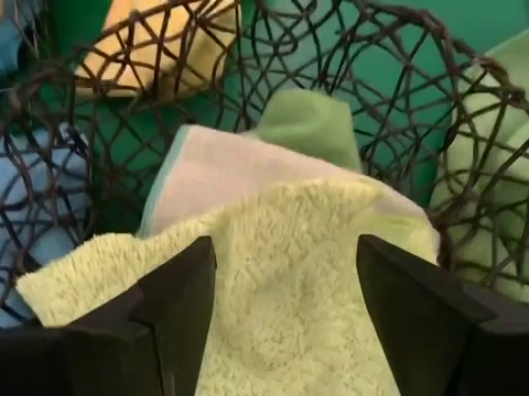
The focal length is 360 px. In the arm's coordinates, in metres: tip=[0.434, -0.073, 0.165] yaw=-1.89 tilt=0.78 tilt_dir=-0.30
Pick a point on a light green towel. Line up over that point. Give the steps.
Light green towel: at (262, 253)
Spot straight below the gripper: (279, 279)
Gap right in the image ≈ -0.006 m
Gap up in the image ≈ 0.010 m
Image right, in the arm's axes = (cos(yaw), sin(yaw)) = (cos(-1.89), sin(-1.89)) = (-0.314, -0.949)
Image up, in the arm's axes = (-sin(yaw), cos(yaw)) = (0.949, -0.314)
Move = gap right · image right + gap up · image up = -0.006 · (-0.314, -0.949) + 0.010 · (0.949, -0.314) = (0.011, 0.003) m
Target = tip + move = (0.434, -0.073) + (0.011, 0.003) = (0.445, -0.070) m
Distance to move = √(0.011² + 0.003²) = 0.011 m
Already lined up (within 0.02 m)? 0.011 < 0.02, so yes
